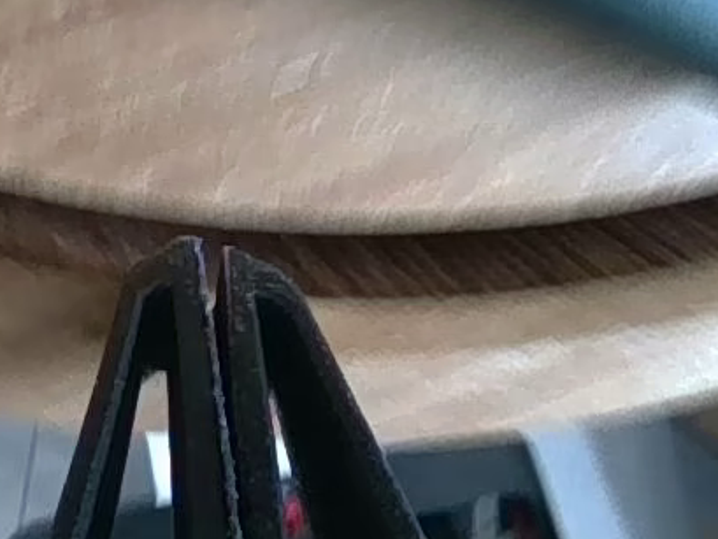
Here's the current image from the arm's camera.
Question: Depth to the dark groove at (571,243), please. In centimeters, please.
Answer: It's roughly 14.5 centimeters from the lens.

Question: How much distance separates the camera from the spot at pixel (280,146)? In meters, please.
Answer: Approximately 0.124 meters.

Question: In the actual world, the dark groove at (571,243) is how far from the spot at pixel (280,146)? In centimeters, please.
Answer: Somewhere around 4.0 centimeters.

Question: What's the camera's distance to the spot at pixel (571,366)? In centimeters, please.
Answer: Around 14.0 centimeters.

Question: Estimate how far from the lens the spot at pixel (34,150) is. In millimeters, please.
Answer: The camera is 114 millimeters from the spot at pixel (34,150).

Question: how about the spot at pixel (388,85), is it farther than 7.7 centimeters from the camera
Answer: yep

